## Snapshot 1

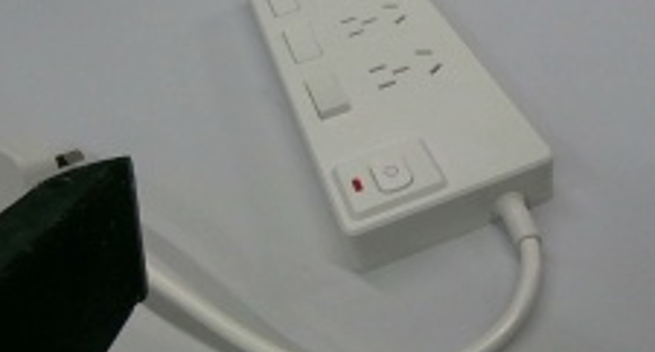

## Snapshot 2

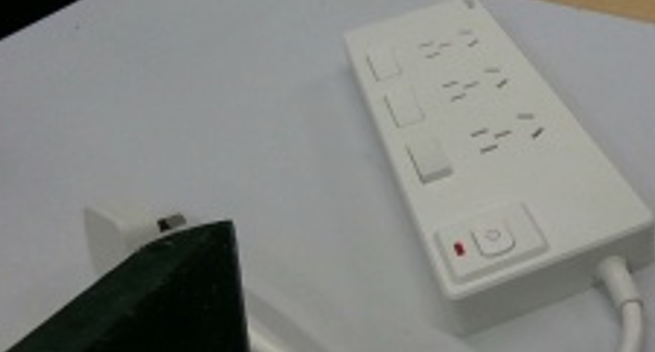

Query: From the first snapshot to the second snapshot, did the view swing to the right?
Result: No
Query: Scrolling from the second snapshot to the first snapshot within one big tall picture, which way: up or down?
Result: Down
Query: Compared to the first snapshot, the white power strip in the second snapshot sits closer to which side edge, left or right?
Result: Right
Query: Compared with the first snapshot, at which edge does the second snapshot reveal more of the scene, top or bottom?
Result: Top
